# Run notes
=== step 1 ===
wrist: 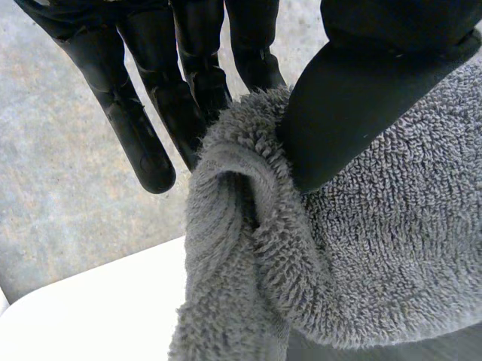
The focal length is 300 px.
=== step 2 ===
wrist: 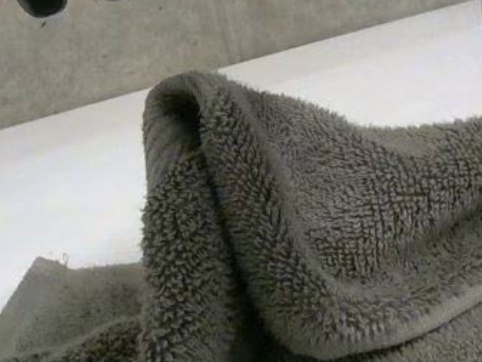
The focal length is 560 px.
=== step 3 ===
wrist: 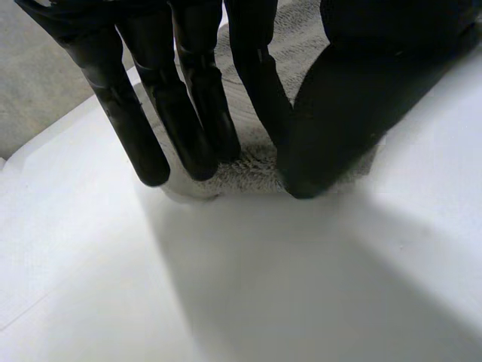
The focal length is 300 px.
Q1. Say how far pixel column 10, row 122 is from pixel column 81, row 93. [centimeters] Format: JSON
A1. {"value_cm": 14.5}

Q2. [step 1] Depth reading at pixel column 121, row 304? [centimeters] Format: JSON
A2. {"value_cm": 46.6}

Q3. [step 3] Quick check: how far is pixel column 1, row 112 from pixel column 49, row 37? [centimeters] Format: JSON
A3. {"value_cm": 17.1}

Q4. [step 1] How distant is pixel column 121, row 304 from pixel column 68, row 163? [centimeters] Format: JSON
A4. {"value_cm": 30.4}

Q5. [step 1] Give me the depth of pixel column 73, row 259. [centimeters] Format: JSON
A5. {"value_cm": 61.9}

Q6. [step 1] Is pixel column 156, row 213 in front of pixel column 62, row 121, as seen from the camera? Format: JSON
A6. {"value": false}

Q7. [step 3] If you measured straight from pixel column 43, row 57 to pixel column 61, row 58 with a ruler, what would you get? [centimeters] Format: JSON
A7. {"value_cm": 2.9}

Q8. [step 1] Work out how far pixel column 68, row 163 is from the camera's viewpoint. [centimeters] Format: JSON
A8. {"value_cm": 58.6}

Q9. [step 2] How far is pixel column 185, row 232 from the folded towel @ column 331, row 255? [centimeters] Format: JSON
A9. {"value_cm": 5.2}

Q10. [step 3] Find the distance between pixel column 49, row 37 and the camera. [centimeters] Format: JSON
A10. {"value_cm": 55.5}

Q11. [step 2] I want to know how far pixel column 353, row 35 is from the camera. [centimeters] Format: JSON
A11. {"value_cm": 73.5}

